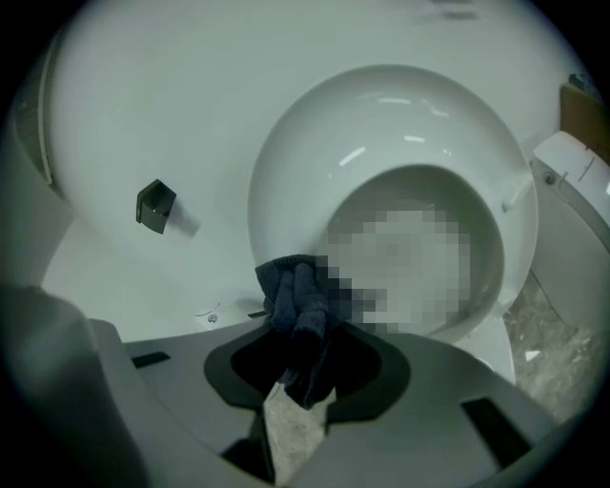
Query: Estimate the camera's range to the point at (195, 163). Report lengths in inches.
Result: 13.4 in
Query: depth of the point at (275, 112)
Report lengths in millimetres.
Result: 264 mm
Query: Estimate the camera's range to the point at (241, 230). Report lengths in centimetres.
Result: 52.9 cm
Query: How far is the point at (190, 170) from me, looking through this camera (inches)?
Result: 13.9 in
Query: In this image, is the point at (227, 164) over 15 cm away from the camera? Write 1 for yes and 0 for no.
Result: 1
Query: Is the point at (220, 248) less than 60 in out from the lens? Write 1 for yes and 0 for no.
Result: 1
